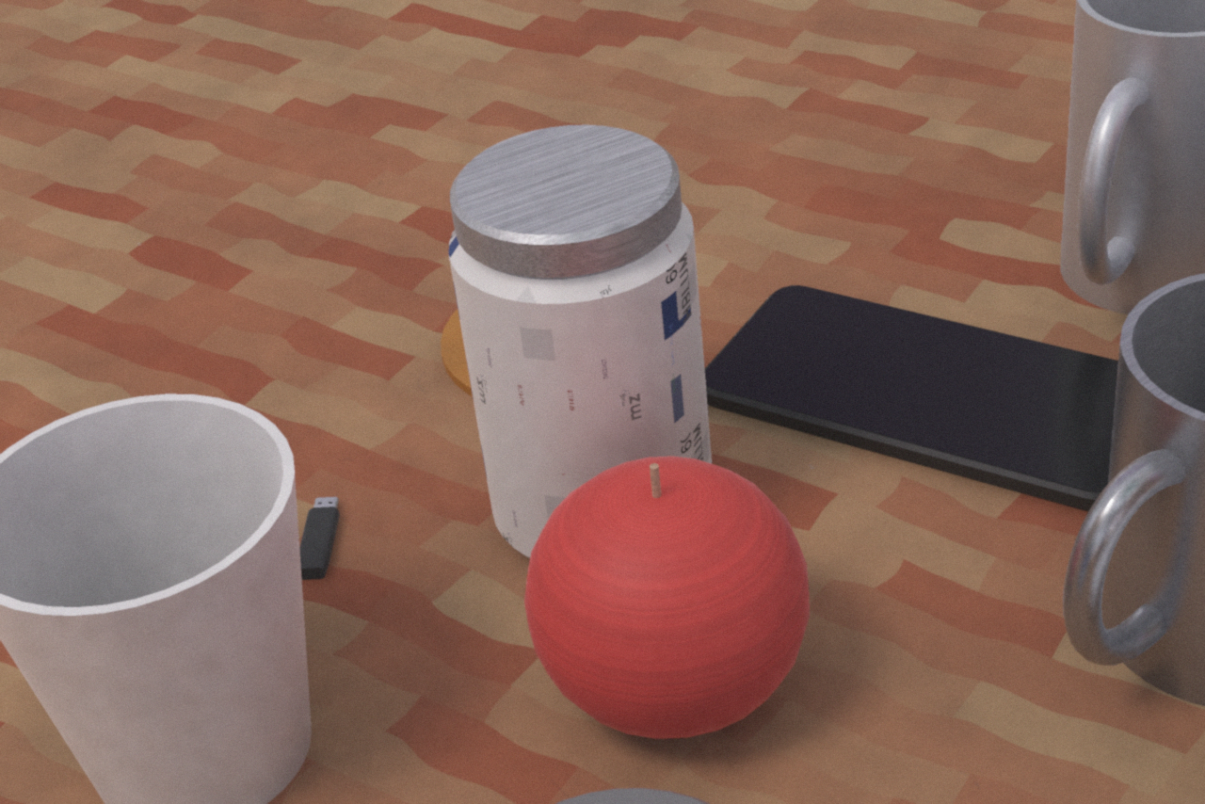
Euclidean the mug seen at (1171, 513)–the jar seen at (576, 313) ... 6.8 inches
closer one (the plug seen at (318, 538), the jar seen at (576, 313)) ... the jar
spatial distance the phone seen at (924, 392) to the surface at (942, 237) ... 4.5 inches
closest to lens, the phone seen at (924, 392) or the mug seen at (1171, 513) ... the mug
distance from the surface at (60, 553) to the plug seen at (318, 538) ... 4.1 inches
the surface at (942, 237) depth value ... 29.1 inches
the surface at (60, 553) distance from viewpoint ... 21.1 inches
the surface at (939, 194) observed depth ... 30.2 inches
